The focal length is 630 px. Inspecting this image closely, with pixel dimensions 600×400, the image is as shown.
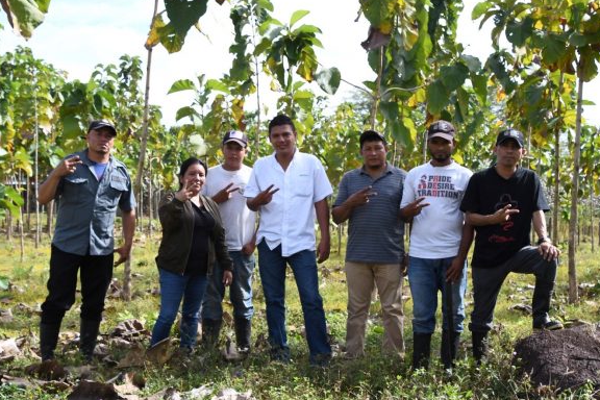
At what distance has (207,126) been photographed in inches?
342

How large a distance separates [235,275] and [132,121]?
34.8 ft

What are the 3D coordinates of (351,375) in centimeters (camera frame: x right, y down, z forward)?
(35, 118, 427)

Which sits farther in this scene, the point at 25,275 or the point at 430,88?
the point at 25,275

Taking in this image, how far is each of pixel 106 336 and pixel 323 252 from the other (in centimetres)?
235

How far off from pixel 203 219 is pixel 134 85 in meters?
11.2

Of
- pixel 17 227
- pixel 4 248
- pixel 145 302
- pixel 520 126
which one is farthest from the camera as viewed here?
pixel 17 227

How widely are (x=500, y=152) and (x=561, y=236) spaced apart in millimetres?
26255

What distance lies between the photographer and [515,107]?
9.10 m

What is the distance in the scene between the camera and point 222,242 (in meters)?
5.06

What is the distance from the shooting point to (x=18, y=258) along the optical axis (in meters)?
14.0

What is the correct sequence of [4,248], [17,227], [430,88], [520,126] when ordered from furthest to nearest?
[17,227] → [4,248] → [520,126] → [430,88]

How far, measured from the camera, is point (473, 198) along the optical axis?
4401 millimetres

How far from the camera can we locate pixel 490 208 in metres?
4.37

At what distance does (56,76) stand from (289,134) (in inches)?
456

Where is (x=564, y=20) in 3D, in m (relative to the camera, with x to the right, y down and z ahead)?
(2.85, -1.94, 6.77)

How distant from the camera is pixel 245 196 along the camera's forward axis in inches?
196

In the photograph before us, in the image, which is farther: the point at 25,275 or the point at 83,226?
the point at 25,275

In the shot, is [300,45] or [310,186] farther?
[300,45]

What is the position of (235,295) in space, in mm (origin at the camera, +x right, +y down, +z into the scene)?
(-533, 794, 5294)

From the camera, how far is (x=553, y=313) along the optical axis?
6.79m

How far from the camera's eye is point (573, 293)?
7.35 metres

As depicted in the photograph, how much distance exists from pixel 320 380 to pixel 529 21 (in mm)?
4005
